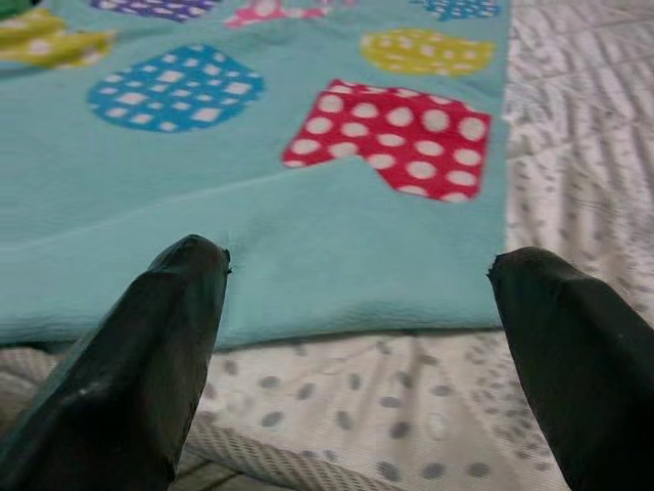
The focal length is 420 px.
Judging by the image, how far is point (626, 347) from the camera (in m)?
0.060

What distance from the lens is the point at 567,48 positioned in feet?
1.570

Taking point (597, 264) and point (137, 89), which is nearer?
point (597, 264)

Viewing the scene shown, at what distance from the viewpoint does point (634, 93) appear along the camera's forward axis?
0.404 metres

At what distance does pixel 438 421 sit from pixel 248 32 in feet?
1.354

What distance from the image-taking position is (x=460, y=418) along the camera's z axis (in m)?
0.169

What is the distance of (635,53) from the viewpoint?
48.1cm

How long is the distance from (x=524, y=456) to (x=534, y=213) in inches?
6.19

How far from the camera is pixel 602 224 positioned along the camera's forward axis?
266 millimetres

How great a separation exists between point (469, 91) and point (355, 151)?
152 mm

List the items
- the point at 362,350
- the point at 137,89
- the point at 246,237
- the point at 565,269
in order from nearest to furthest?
the point at 565,269, the point at 362,350, the point at 246,237, the point at 137,89

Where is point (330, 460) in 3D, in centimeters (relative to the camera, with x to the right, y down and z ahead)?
(0.1, 7.9, 15.3)

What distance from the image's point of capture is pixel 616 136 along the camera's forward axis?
1.132 feet

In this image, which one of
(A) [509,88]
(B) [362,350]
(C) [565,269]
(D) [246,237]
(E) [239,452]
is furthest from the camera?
(A) [509,88]

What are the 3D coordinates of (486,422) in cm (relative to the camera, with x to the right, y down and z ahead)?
(6.5, 7.2, 16.9)

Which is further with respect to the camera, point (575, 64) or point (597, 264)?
point (575, 64)

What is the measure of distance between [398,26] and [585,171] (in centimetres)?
27.7

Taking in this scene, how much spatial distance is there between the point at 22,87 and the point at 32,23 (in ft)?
0.378

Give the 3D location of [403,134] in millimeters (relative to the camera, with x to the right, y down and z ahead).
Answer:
(57, -82, 313)

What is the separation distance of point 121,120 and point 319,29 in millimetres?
248

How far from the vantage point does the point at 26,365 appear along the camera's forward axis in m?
0.167

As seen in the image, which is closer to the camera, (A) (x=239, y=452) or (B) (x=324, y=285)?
(A) (x=239, y=452)

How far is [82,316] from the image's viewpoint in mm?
177
